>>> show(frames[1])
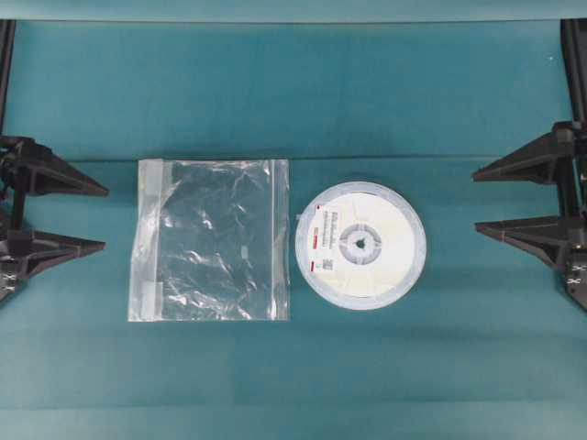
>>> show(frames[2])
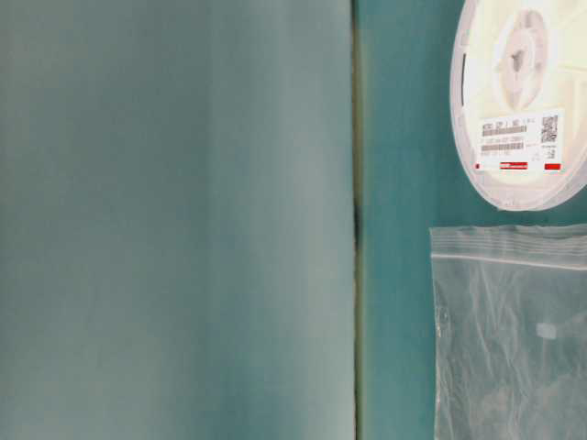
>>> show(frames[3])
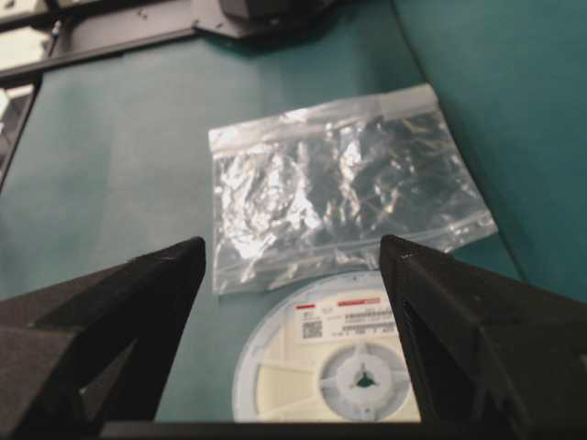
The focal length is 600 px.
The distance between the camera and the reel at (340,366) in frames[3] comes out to 39 cm.
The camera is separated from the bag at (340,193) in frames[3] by 50 cm.
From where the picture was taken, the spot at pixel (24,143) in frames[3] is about 65 cm away.
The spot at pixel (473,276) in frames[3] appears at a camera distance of 11 cm.
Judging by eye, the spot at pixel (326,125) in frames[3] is 56 cm from the camera.
